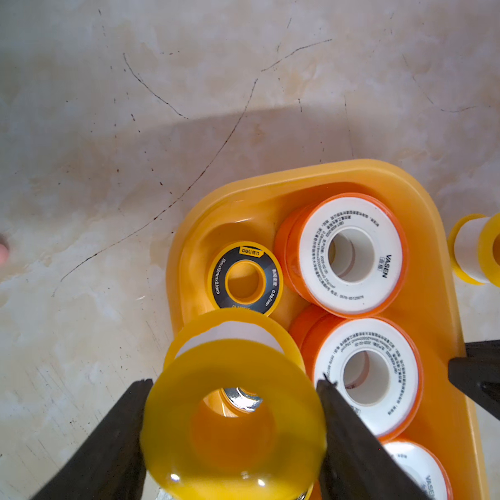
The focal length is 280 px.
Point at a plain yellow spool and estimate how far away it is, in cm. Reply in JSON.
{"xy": [212, 457], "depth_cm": 8.1}
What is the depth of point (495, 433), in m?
0.233
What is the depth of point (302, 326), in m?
0.196
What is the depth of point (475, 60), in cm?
23.3
